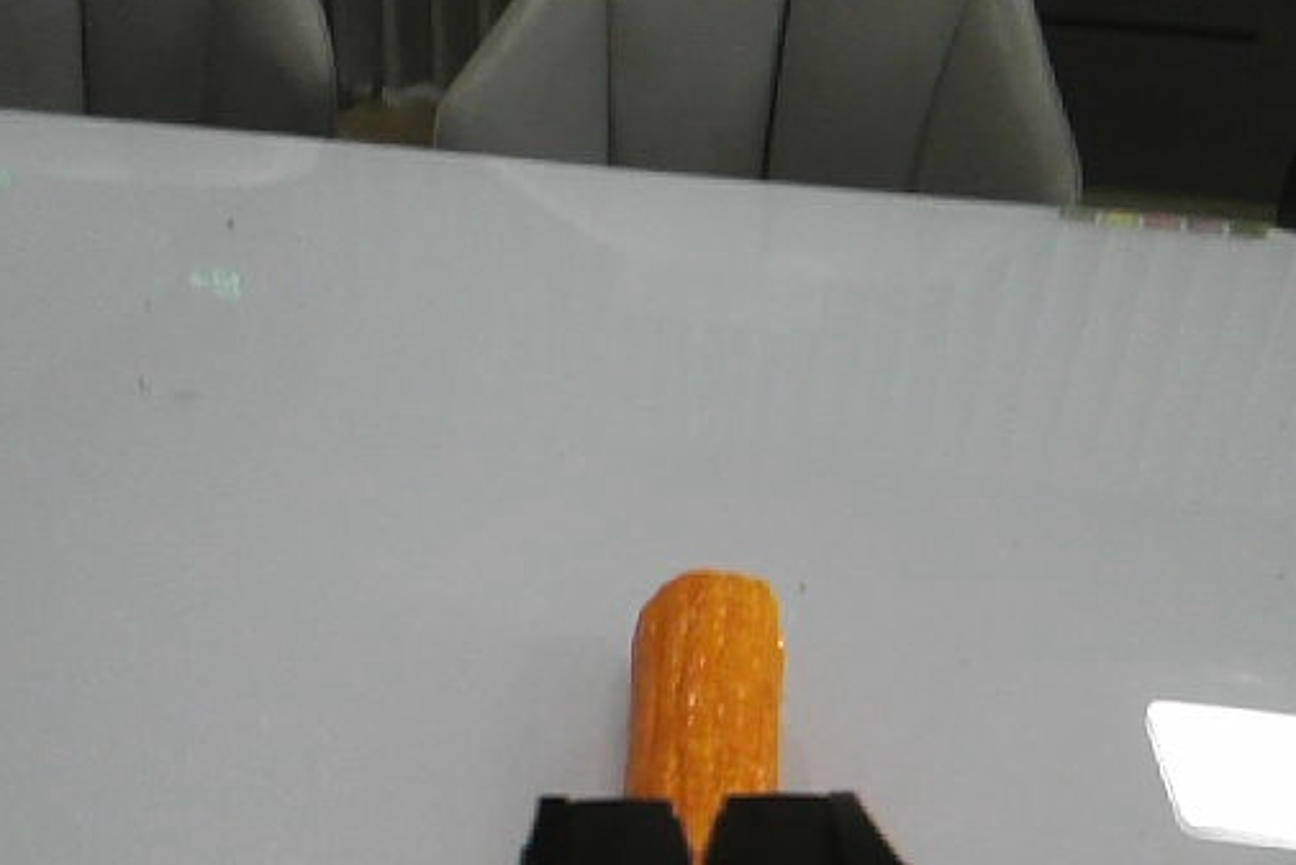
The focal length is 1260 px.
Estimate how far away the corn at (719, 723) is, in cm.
33.2
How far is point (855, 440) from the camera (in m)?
0.55
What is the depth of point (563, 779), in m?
0.36
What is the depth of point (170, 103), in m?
1.11
